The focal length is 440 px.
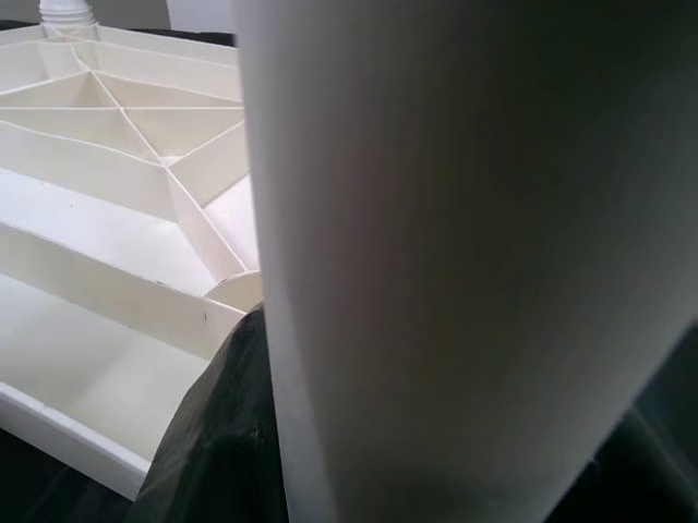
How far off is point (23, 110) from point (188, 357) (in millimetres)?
190

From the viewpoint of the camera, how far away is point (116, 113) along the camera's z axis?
0.248 m

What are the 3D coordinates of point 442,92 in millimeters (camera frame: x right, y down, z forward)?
(9, -16, 41)

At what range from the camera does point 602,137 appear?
0.135ft

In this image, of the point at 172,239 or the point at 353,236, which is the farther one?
the point at 172,239

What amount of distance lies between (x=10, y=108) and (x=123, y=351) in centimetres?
19.1

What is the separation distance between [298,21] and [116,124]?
9.74 inches

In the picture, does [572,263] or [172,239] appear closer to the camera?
[572,263]

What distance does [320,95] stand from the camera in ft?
0.150

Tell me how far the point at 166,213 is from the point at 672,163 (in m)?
0.206

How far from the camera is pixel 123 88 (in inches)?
11.53

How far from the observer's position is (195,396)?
0.065 m

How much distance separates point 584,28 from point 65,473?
0.155 metres

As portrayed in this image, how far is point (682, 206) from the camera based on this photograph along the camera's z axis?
4.6 centimetres

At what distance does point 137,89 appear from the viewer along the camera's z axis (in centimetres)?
29.2

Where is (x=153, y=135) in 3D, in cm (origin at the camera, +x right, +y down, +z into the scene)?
(-11.0, -6.8, 24.8)

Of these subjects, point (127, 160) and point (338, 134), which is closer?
point (338, 134)

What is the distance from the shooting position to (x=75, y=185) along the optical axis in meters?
0.226

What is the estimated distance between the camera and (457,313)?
52 mm

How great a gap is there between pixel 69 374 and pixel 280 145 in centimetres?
13.8

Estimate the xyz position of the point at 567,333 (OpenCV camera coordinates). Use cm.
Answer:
(2.6, 0.9, 5.2)
